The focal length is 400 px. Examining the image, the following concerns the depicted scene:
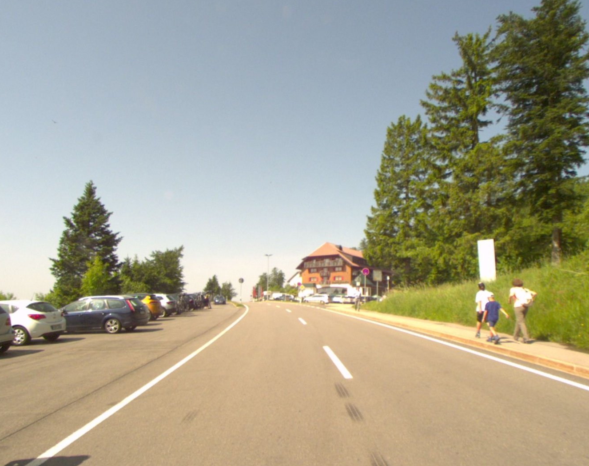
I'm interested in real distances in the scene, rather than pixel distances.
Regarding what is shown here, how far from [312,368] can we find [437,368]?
2.57m

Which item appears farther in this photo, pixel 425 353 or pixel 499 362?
pixel 425 353

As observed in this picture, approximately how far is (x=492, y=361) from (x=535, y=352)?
1.29 metres

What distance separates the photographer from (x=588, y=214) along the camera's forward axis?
41.1ft

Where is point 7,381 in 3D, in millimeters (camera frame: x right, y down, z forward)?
(-5810, 2988, 7753)

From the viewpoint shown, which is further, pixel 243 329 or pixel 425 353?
pixel 243 329

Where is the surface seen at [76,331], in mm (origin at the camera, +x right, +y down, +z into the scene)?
(-8701, 3892, 15581)

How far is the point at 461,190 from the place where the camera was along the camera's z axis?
32.2 m

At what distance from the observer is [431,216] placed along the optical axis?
33.7 m

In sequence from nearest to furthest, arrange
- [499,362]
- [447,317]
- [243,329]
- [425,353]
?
[499,362], [425,353], [243,329], [447,317]

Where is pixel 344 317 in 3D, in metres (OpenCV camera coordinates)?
(2.96, 5.08, 23.64)

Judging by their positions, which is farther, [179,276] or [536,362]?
[179,276]

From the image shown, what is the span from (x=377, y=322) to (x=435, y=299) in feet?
11.6

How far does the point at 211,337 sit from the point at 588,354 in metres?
11.3

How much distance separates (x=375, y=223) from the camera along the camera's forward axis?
41243 mm

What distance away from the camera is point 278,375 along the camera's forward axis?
7617mm

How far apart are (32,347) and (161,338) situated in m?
4.11

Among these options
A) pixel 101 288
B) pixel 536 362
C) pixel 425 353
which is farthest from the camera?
pixel 101 288

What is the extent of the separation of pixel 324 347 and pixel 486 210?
24536mm

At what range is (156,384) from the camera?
23.3 feet

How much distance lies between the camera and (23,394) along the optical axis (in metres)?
6.72

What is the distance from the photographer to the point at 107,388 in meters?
6.96

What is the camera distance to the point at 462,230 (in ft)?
104
